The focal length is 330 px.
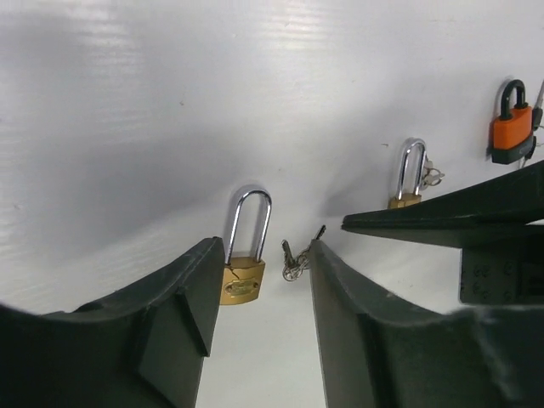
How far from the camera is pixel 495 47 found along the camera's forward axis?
0.897ft

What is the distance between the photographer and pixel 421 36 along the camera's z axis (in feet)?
0.73

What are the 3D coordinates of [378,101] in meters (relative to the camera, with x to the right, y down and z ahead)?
(0.070, -0.072, 0.225)

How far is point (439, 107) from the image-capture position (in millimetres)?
262

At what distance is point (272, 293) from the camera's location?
0.24 m

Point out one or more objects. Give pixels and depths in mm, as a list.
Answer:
- keys (292, 261): 235 mm
- orange padlock (512, 128): 301 mm

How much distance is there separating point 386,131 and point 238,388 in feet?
0.73

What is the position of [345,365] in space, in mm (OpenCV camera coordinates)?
(15, 34, 71)

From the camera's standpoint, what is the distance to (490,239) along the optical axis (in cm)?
17.6

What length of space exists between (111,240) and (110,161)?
0.131 ft

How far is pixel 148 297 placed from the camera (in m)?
0.08

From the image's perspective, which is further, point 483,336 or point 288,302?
point 288,302

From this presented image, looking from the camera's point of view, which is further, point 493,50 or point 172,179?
point 493,50

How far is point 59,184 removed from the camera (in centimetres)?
14.2

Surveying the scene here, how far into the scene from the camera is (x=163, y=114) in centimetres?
15.5

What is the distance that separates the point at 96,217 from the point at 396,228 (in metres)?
0.15

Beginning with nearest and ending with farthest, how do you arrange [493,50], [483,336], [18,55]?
1. [483,336]
2. [18,55]
3. [493,50]

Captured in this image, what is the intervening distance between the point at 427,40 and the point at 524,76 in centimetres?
15.6
